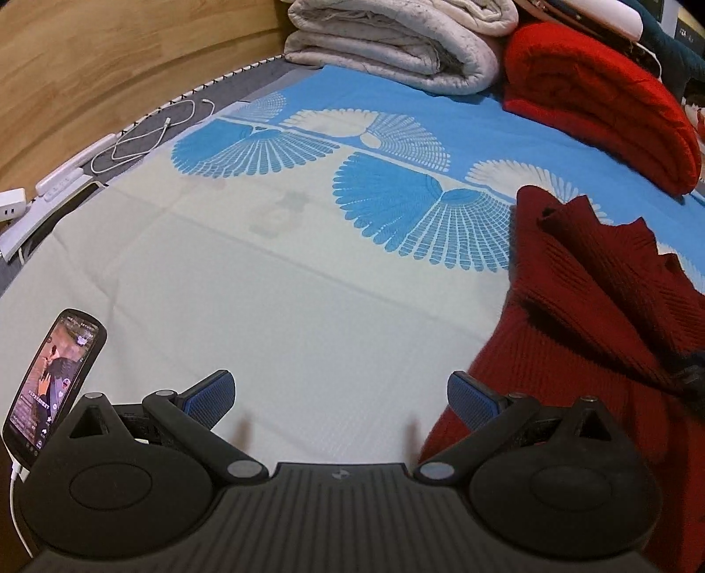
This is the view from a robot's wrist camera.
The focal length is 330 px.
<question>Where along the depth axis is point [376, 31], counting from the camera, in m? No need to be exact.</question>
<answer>Depth: 0.58 m.</answer>
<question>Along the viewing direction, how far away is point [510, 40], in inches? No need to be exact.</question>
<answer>It's roughly 20 in from the lens.</answer>
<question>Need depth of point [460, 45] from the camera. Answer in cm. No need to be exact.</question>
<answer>Roughly 49 cm from the viewpoint.</answer>
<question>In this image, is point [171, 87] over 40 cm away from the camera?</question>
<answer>yes</answer>
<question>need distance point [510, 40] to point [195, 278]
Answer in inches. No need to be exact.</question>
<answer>Approximately 31 in.</answer>
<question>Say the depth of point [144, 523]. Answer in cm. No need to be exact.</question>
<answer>Around 4 cm.</answer>
